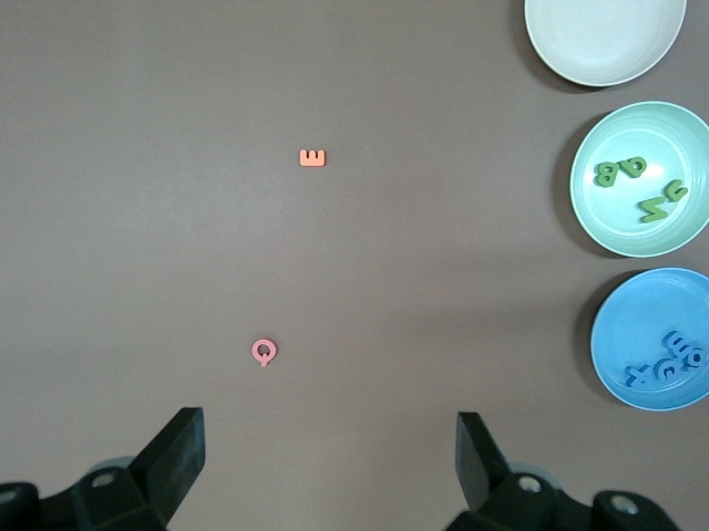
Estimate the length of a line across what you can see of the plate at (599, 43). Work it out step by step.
Real size ≈ 17.3 cm
Edges: (532, 43), (672, 43)
Size in pixels = 672 - 532 = 140 px
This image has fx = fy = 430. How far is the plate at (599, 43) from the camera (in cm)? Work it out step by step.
Depth = focal length · real size / size in pixels = 430 · 17.3 / 140 = 53.1 cm
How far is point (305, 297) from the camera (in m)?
0.59
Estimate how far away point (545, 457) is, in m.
0.62
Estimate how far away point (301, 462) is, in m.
0.62
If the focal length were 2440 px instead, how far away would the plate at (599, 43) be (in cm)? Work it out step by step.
Depth = focal length · real size / size in pixels = 2440 · 17.3 / 140 = 301.5 cm
